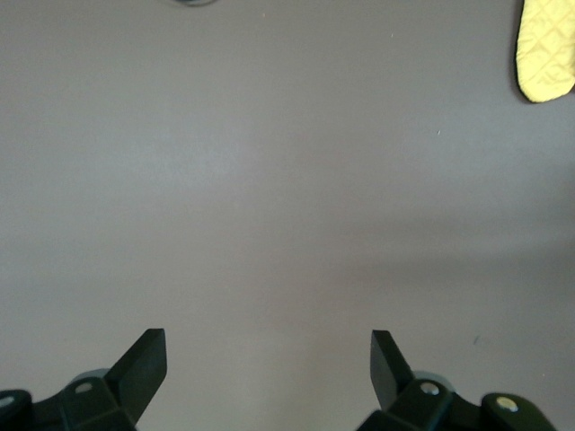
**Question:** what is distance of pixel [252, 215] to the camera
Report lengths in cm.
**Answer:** 61.2 centimetres

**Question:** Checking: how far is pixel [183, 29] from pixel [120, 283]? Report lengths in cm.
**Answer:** 46.1 centimetres

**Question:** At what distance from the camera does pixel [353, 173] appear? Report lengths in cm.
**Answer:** 59.9 centimetres

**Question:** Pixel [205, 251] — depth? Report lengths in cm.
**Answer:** 62.2 centimetres

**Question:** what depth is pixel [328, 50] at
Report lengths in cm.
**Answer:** 58.1 centimetres

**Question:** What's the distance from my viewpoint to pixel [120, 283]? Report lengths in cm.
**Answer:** 63.3 centimetres

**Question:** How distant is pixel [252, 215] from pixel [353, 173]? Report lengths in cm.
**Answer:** 18.8 centimetres

